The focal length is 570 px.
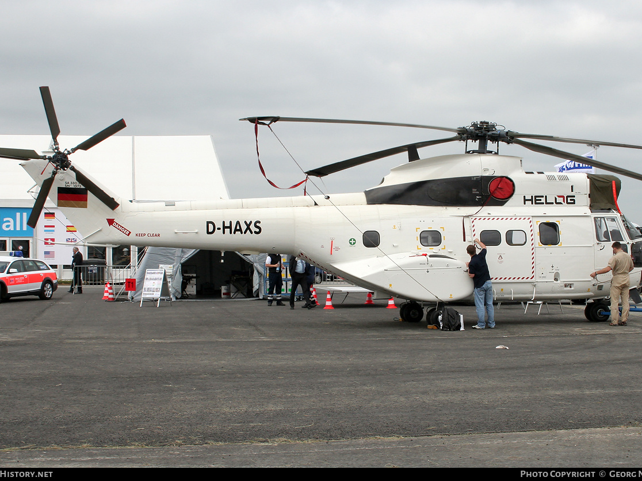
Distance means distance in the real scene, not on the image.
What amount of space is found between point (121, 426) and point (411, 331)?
8096 millimetres

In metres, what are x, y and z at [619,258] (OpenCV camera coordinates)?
(6.79, 0.42, 12.99)

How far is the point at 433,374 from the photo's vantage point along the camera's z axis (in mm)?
7649

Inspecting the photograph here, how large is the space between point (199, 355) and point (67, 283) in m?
28.0

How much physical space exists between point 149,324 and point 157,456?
32.0 feet

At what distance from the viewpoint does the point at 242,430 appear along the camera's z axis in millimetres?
5222

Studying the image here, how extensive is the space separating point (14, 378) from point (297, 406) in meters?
3.82

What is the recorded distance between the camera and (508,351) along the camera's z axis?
30.9ft

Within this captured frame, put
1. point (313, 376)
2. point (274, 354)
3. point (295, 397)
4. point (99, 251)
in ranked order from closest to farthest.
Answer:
1. point (295, 397)
2. point (313, 376)
3. point (274, 354)
4. point (99, 251)

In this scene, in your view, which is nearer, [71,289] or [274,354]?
[274,354]

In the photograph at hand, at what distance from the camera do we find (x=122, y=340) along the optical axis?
10.9 meters

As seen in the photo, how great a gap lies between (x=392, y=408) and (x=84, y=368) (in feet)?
14.7

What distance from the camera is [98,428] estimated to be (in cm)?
524

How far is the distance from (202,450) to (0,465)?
1.46m

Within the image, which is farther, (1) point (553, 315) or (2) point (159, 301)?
(2) point (159, 301)

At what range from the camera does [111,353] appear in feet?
30.4

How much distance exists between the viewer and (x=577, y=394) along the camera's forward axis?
6.48 meters

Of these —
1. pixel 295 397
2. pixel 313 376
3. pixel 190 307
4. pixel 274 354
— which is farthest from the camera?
pixel 190 307

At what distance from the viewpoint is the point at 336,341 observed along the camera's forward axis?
10826 mm

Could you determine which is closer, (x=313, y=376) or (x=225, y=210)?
(x=313, y=376)

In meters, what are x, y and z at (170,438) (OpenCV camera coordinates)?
(-1.30, 1.72, 4.98)

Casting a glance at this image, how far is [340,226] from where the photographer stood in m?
13.1

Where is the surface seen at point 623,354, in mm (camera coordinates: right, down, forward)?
(4851, 1824, 9155)
